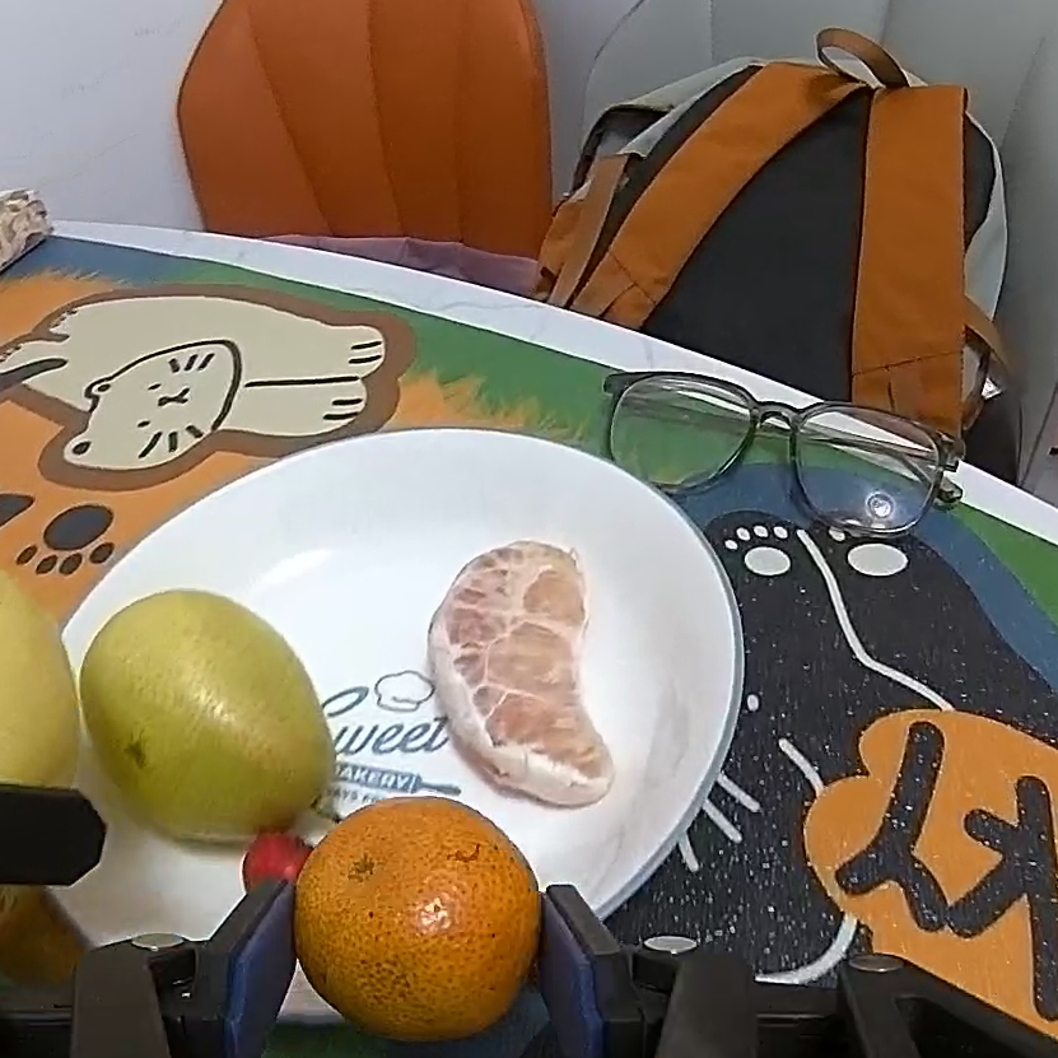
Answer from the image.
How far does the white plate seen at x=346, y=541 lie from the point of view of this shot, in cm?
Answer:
32.0 cm.
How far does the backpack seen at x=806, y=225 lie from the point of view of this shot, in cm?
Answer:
52.3 cm.
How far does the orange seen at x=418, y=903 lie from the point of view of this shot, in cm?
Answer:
12.9 cm.
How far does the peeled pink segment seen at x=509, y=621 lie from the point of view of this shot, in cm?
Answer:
27.3 cm.
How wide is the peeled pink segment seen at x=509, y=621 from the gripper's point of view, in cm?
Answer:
4.1 cm.
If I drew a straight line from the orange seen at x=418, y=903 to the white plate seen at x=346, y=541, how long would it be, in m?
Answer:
0.207 m.
